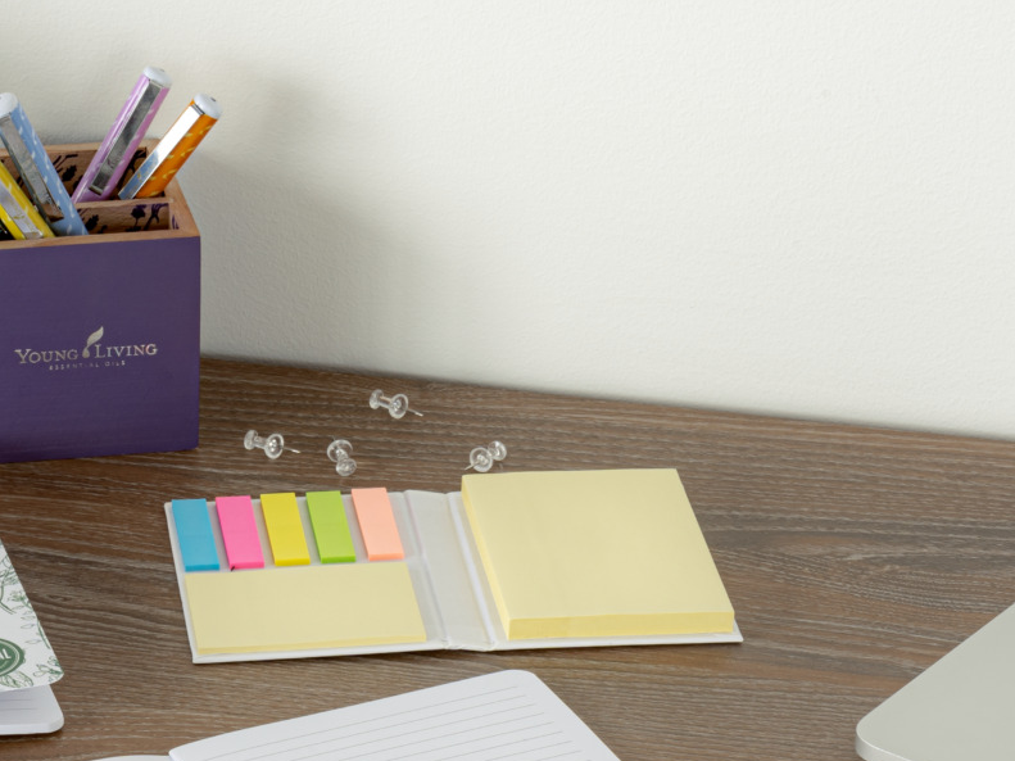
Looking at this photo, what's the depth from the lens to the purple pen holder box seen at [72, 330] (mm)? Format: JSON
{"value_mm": 874}
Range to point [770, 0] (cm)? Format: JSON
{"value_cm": 88.7}
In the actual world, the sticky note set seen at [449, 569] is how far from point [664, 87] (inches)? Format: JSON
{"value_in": 7.6}
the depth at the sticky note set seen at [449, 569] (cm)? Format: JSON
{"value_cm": 85.2}
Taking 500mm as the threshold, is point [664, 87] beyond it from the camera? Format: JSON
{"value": true}
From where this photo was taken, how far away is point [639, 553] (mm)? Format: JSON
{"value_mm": 852}
